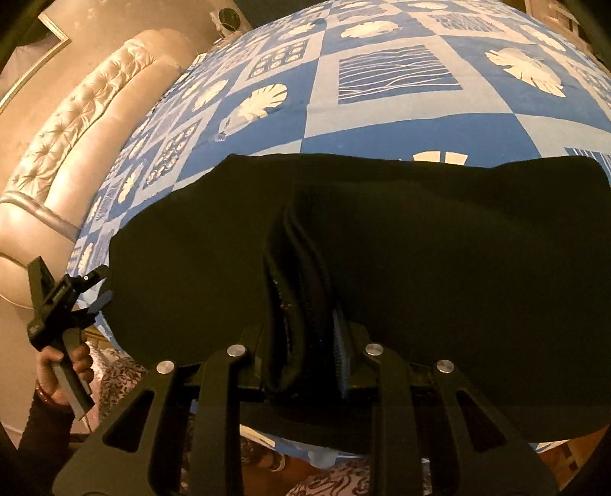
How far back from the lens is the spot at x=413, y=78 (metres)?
0.182 metres
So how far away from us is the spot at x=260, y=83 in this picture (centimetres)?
33.5 centimetres
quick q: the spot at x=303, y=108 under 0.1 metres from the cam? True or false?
false
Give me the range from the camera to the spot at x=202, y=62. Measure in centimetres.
96.8 centimetres
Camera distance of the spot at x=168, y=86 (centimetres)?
96.0 centimetres
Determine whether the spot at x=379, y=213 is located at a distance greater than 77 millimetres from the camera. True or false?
true
